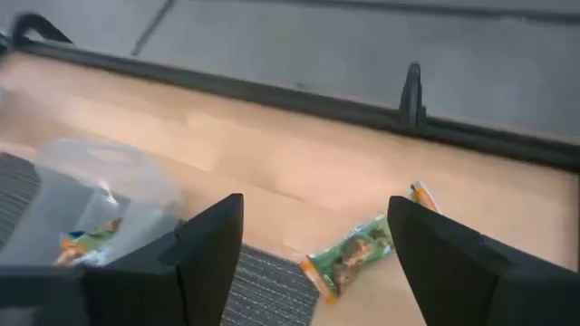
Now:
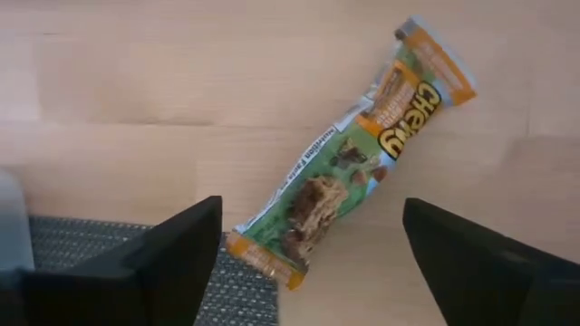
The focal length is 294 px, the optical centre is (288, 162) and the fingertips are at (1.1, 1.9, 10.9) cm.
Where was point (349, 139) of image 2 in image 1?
[380, 225]
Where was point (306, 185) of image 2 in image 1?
[354, 239]
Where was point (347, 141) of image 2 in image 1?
[379, 225]
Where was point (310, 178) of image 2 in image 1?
[356, 238]
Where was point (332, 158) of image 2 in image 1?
[370, 231]
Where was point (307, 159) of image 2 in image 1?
[357, 229]
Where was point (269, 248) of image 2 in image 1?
[323, 271]
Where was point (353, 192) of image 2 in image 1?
[377, 251]
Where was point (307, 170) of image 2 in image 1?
[356, 234]
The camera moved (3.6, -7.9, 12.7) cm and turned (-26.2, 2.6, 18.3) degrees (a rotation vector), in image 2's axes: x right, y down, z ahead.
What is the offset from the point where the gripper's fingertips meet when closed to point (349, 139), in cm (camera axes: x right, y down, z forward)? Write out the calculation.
In image 1: (380, 225)
Lens distortion: small
Without the rotation = (380, 225) rotated by (26.2, -2.6, -18.3) degrees = (361, 59)
Disparity in y = 59 - 139 = -80 px
Pixels from centre = 59 - 162 = -103 px
Depth = (focal length * move down - pixels from centre * move ahead) / disparity = (294 * (-7.9) - (-103) * 12.7) / (-80) = (-2322.6 - (-1308.1)) / (-80) = -1014.5 / (-80) = 12.7 cm
Right of the camera = (x - centre x) * depth / focal length = (349 - 288) * 12.7 / 294 = 2.6 cm
Down from the camera = (y - centre y) * depth / focal length = (139 - 162) * 12.7 / 294 = -1.0 cm
Offset = (right, down, depth) - fingertips = (2.6, -1.0, 12.7) - (1.1, 1.9, 10.9) = (1.5, -2.9, 1.8) cm
Would the fingertips close on that exact spot? no
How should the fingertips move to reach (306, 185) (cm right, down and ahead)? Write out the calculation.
In image 1: (354, 239)
Lens distortion: small
Without the rotation = (354, 239) rotated by (26.2, -2.6, -18.3) degrees = (339, 82)
Disparity in y = 82 - 185 = -103 px
Pixels from centre = 82 - 162 = -80 px
Depth = (focal length * move down - pixels from centre * move ahead) / disparity = (294 * (-7.9) - (-80) * 12.7) / (-103) = (-2322.6 - (-1016)) / (-103) = -1306.6 / (-103) = 12.7 cm
Right of the camera = (x - centre x) * depth / focal length = (306 - 288) * 12.7 / 294 = 0.8 cm
Down from the camera = (y - centre y) * depth / focal length = (185 - 162) * 12.7 / 294 = 1.0 cm
Offset = (right, down, depth) - fingertips = (0.8, 1.0, 12.7) - (1.1, 1.9, 10.9) = (-0.3, -0.9, 1.8) cm
Would the fingertips close on that exact spot? no
